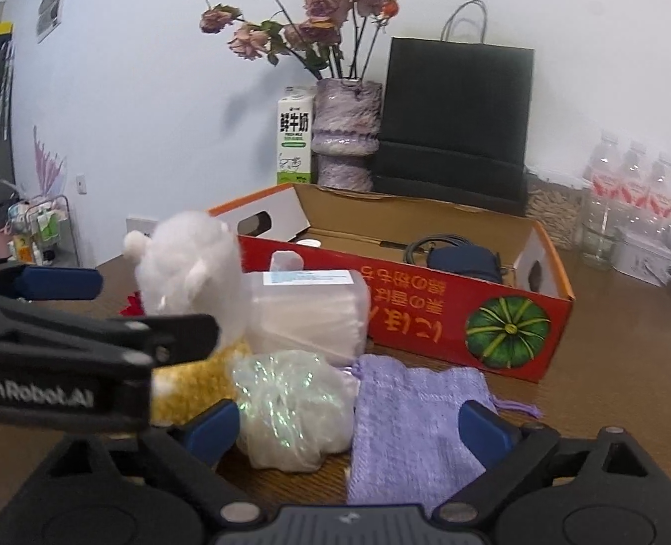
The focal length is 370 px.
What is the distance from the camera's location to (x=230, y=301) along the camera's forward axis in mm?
167

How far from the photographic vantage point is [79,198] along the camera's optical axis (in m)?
1.376

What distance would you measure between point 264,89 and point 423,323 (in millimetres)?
784

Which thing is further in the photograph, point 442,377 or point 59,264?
point 59,264

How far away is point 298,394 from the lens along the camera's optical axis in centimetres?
16.9

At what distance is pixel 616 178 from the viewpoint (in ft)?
1.652

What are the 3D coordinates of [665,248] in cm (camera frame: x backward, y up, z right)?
(-44.7, 6.4, 56.2)

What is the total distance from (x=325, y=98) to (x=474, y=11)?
35.0 centimetres

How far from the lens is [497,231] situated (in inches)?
16.63

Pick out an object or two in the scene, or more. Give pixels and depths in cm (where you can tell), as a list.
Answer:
- clear plastic box [311, 313]
- purple knit pouch [415, 425]: 18.9 cm
- shiny clear bag [291, 405]
- red box [470, 315]: 23.8 cm

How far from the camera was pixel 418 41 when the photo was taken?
1.784 ft

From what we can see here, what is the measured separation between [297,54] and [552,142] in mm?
502

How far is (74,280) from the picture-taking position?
0.583ft

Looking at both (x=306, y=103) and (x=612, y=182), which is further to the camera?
(x=306, y=103)

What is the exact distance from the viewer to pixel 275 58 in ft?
1.970

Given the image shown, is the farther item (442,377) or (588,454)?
(442,377)

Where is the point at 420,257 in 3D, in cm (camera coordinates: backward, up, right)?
(-45.7, 2.0, 10.6)

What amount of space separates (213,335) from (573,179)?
0.587 metres
